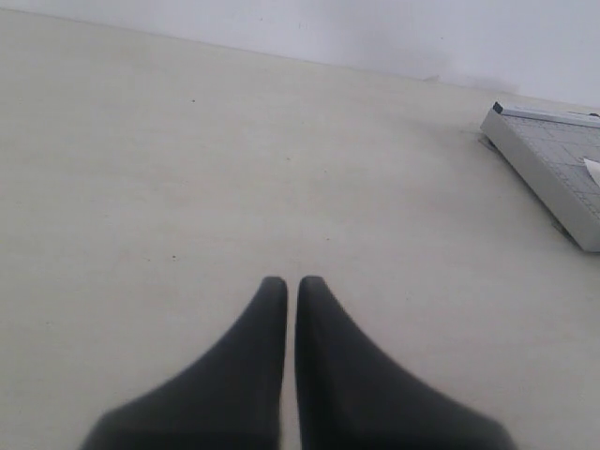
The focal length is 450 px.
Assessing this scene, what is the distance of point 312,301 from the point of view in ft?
0.328

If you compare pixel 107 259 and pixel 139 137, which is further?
pixel 139 137

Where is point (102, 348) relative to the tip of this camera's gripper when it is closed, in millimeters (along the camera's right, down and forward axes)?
(-113, 57, 149)

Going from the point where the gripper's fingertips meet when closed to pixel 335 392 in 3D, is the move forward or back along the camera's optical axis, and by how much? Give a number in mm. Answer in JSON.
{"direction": "back", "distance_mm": 57}

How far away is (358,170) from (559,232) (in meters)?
0.211

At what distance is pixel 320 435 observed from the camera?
0.216ft

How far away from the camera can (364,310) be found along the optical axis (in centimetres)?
33.3

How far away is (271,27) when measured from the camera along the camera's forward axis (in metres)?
0.623

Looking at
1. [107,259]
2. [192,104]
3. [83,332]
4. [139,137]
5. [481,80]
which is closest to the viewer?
[83,332]

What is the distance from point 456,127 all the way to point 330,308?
554 millimetres

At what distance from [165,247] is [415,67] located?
511 millimetres

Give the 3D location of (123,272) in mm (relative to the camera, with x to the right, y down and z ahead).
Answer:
(-117, 47, 313)

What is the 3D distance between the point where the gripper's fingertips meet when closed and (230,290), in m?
0.207

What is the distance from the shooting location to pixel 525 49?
27.24 inches

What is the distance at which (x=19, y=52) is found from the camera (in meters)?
0.503

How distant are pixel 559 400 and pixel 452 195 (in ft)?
0.712

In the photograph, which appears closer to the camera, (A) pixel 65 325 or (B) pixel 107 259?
(A) pixel 65 325

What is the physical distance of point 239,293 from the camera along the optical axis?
0.320m

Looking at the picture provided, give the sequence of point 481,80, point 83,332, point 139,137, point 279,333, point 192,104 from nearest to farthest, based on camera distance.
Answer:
1. point 279,333
2. point 83,332
3. point 139,137
4. point 192,104
5. point 481,80

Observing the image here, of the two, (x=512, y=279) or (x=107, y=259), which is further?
(x=512, y=279)

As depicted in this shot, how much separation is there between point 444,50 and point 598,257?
37.1cm

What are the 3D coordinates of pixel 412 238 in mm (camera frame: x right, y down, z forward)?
(107, 30, 406)

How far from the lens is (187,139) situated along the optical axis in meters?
0.448

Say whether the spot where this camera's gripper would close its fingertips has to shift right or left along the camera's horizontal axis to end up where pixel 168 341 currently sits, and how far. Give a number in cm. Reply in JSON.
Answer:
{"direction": "left", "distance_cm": 7.7}

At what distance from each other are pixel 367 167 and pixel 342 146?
0.131 feet

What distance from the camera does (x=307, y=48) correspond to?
64.7 centimetres

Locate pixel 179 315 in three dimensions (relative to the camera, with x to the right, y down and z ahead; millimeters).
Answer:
(-75, 73, 297)
